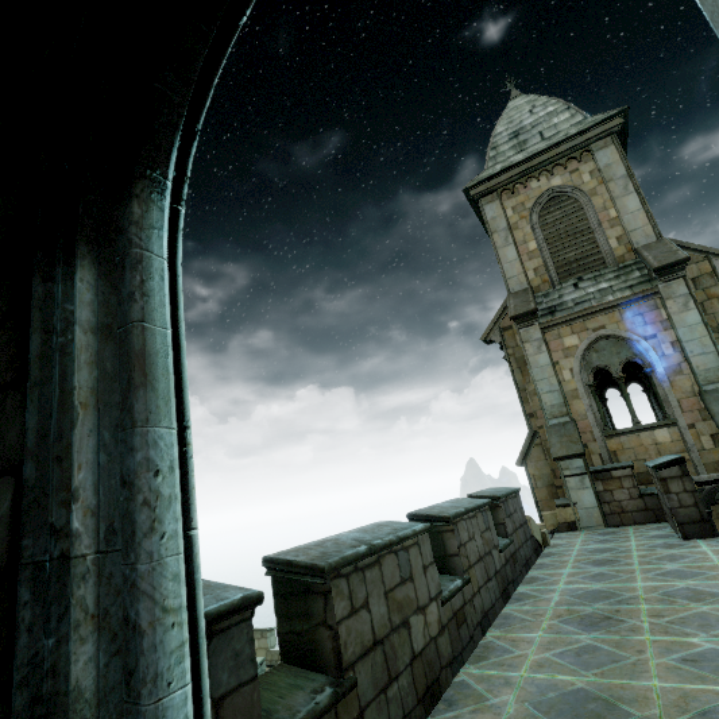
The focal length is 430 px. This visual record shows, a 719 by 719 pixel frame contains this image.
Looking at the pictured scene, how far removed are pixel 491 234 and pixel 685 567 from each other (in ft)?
42.7

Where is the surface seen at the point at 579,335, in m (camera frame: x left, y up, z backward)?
(-7.21, 0.80, -14.73)

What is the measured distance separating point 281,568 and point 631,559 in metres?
8.38

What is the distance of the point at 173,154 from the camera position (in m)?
1.68

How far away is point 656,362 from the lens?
13.6 m

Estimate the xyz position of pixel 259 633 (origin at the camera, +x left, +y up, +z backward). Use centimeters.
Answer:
(430, -1166, -1811)

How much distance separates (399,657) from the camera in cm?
406

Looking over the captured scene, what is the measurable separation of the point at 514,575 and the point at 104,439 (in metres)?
8.75

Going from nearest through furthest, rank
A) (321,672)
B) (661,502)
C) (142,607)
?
(142,607)
(321,672)
(661,502)

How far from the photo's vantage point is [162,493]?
1.29 m

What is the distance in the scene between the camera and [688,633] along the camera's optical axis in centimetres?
516

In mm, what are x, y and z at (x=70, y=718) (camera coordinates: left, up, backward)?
(710, -880, -1013)

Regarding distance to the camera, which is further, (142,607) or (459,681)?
(459,681)

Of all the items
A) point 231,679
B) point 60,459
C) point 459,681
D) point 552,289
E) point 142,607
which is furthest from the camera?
point 552,289

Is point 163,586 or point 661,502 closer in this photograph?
point 163,586

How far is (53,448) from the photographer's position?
124cm

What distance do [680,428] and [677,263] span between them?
4.78m

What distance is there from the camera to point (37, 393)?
1.28 m

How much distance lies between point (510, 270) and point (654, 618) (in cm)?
1326

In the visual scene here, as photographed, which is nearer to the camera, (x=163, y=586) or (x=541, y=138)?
(x=163, y=586)

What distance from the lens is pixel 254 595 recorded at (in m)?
2.74

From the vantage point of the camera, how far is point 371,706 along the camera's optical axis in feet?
11.5

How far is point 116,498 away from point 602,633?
640 centimetres
